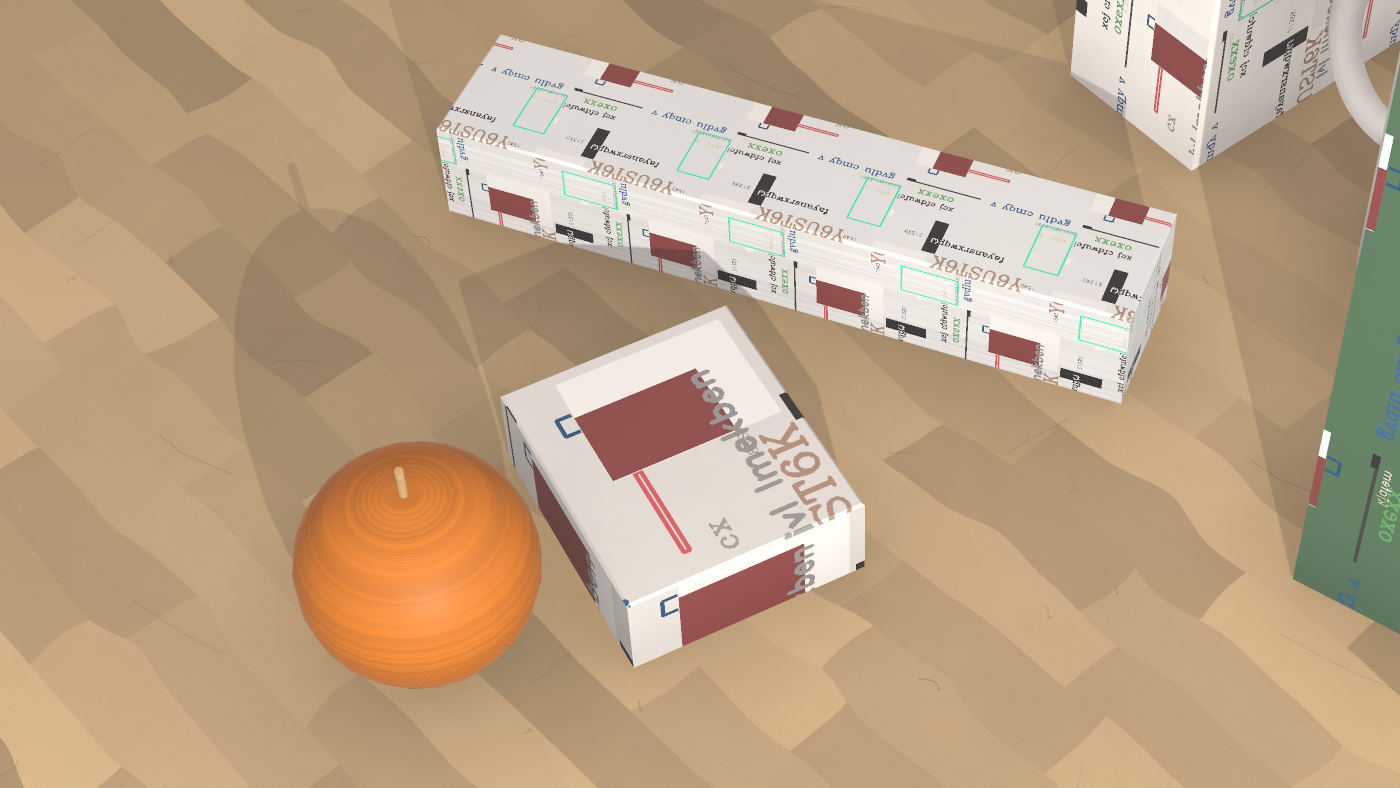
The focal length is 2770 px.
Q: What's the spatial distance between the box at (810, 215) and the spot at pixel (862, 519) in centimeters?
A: 10.3
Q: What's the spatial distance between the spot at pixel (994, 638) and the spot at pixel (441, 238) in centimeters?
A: 22.5
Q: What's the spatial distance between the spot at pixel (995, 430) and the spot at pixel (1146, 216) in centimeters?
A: 7.6
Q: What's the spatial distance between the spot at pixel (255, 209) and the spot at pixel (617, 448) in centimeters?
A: 17.5
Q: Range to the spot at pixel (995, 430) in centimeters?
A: 80.9
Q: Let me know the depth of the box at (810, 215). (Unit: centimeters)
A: 81.5
